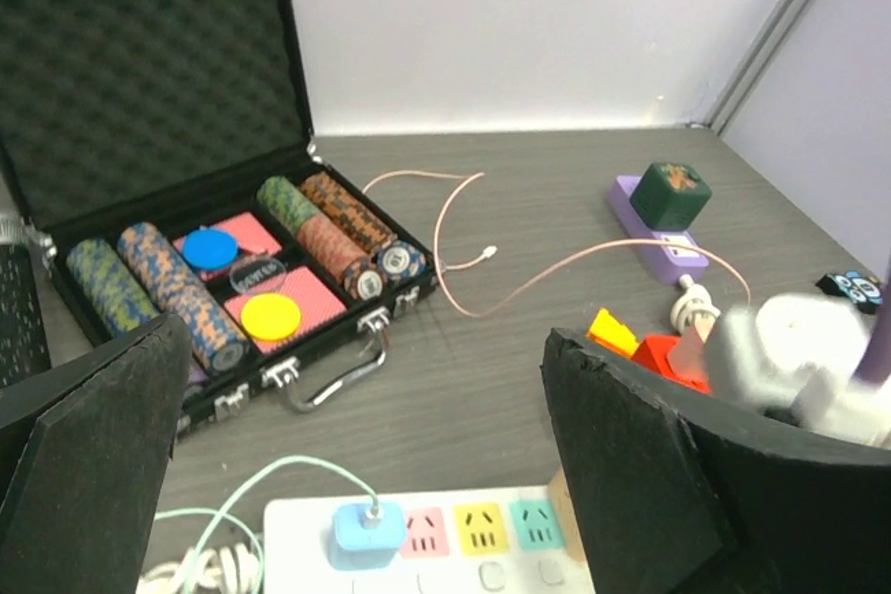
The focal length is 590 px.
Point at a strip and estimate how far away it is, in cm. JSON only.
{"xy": [455, 546], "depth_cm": 38.9}
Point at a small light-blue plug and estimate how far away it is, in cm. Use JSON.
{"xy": [362, 528], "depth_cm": 34.5}
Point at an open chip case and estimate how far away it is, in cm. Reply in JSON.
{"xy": [126, 87], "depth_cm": 52.1}
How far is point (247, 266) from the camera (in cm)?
54.1
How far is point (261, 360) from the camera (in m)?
0.454
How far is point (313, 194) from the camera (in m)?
0.610
